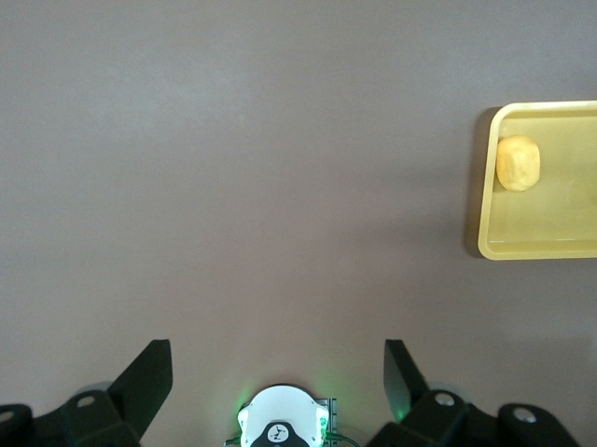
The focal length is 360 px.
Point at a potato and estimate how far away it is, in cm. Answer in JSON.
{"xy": [518, 163], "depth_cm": 55.2}
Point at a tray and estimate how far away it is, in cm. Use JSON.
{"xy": [550, 234], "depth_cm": 62.4}
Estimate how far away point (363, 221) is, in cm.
62.2
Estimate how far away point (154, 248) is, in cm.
63.9
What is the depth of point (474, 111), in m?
0.573
